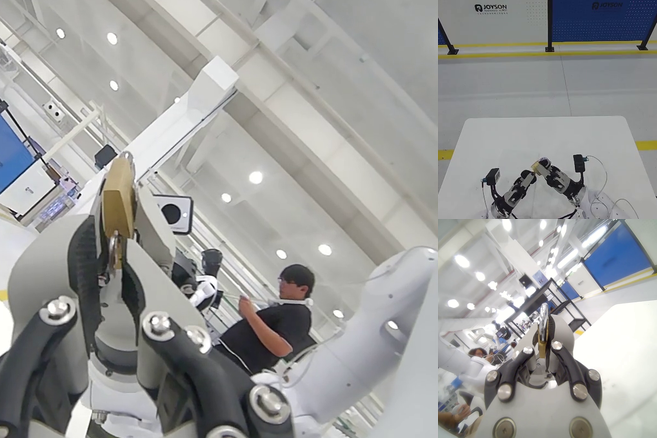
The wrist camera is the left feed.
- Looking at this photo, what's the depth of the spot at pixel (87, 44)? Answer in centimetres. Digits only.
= 666.2
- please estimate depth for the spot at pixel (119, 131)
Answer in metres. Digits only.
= 7.132
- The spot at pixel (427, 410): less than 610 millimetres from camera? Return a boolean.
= True
